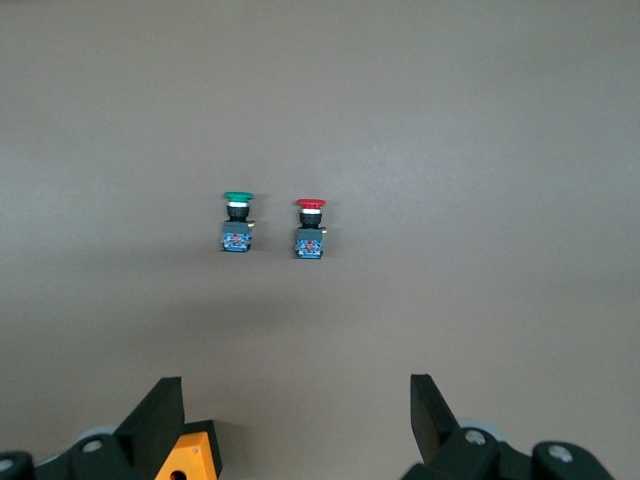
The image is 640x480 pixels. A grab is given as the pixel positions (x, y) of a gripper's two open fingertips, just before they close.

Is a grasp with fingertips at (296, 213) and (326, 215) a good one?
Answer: Yes

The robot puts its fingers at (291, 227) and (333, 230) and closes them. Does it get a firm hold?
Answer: Yes

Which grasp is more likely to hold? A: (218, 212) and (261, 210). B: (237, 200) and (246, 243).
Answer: A

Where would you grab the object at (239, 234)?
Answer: [[220, 220], [263, 224]]

